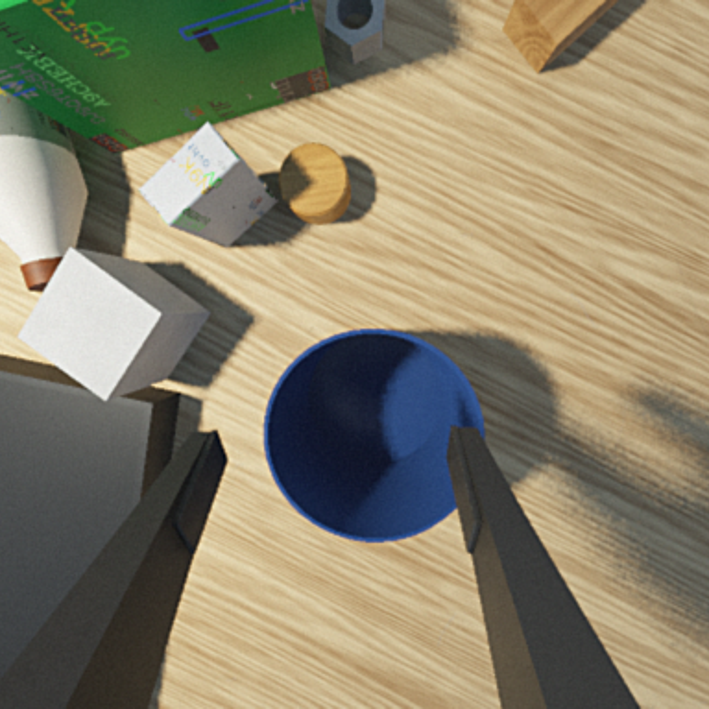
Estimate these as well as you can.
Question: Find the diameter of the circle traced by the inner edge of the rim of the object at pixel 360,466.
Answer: 9.7 centimetres.

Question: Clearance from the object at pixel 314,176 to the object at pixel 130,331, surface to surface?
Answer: 8.6 centimetres.

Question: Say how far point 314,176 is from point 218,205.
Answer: 5.7 centimetres.

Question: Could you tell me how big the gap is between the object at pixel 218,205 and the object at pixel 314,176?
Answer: 0.7 centimetres.

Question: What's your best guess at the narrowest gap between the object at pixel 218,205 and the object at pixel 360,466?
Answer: 8.8 centimetres.

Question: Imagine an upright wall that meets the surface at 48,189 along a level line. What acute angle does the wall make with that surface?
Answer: 25°.

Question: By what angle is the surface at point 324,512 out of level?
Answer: 87°.

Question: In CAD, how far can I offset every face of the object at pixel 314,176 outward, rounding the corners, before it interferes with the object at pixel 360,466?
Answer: 6.9 centimetres.

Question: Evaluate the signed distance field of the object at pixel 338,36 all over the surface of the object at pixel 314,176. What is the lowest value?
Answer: 5.7 centimetres.

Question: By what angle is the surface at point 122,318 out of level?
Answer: 0°.

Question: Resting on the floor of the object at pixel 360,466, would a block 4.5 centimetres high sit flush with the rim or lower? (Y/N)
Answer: Y.

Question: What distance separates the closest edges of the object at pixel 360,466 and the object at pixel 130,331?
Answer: 7.5 centimetres.

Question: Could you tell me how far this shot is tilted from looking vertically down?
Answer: 8°.

